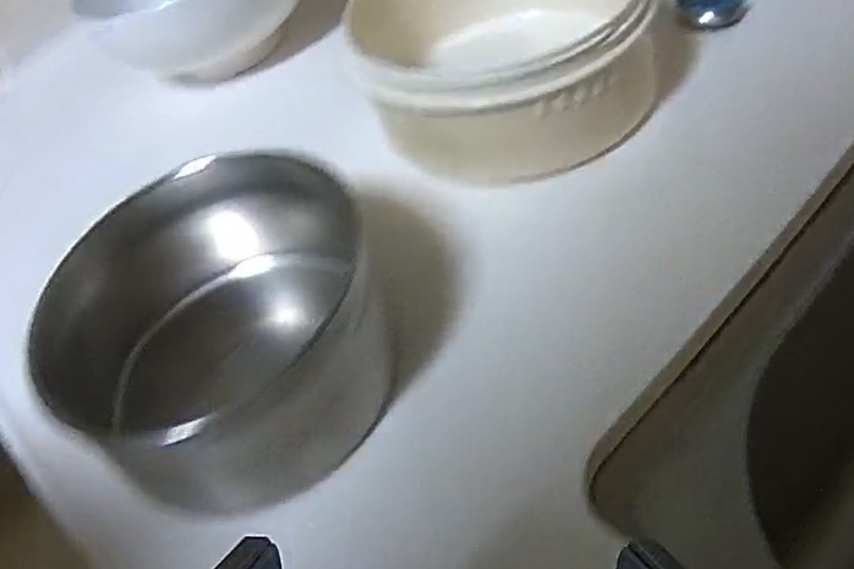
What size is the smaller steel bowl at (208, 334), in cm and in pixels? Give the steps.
Real span ≈ 10.6 cm
Edges: (118, 462), (347, 190)
Span in the image = √((347 − 118)² + (462 − 190)²) = 356 px
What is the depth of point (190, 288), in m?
0.32
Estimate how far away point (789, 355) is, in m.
0.29
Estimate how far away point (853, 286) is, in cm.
31.5
